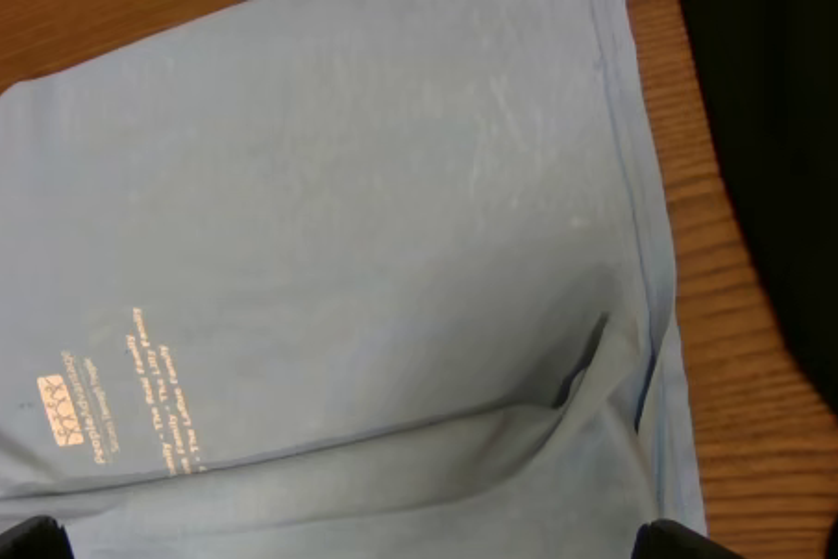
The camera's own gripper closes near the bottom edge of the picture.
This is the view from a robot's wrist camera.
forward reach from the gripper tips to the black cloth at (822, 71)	199 mm
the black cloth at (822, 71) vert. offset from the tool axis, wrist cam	up: 67 mm
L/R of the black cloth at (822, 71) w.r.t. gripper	right
